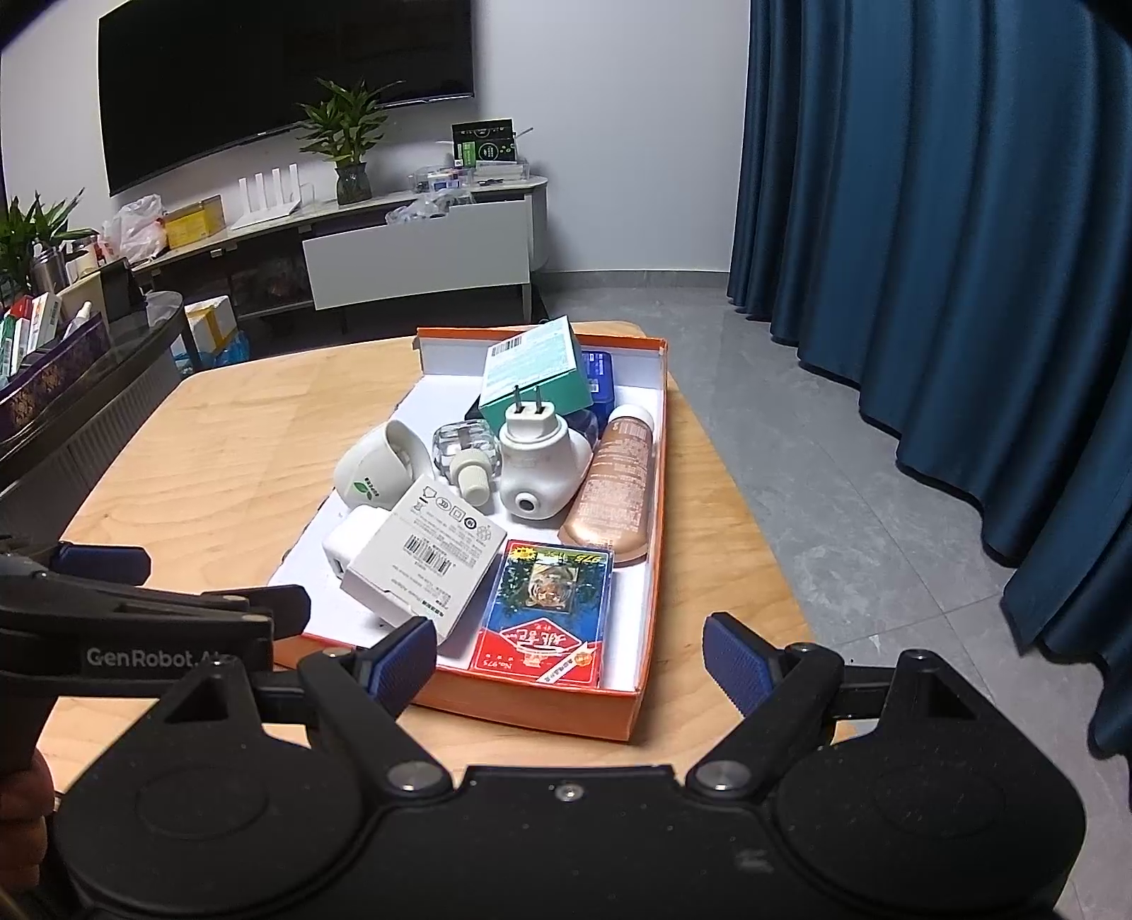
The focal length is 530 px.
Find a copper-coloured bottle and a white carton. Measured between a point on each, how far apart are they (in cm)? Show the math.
Copper-coloured bottle: at (615, 485), depth: about 34.7 cm
White carton: at (424, 556), depth: about 27.8 cm
Difference across the image: about 11.6 cm
Depth difference = 34.7 - 27.8 = 6.9 cm
Straight-line distance = sqrt(difference across the image^2 + depth difference^2) = sqrt(11.6^2 + 6.9^2) = 13.5 cm
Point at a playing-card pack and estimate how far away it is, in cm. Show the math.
Position in the image: (545, 612)
Edge pixels: (486, 608), (606, 622)
Apparent size = sqrt((606 - 486)^2 + (622 - 608)^2) = 121 px
Physical size: about 6.4 cm
Depth = focal length * physical size / apparent size = 530 * 6.4 / 121 = 28.0 cm
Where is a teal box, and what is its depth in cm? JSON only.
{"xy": [535, 372], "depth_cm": 36.4}
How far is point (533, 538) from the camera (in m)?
0.337
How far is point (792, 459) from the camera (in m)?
1.048
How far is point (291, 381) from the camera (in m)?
0.504
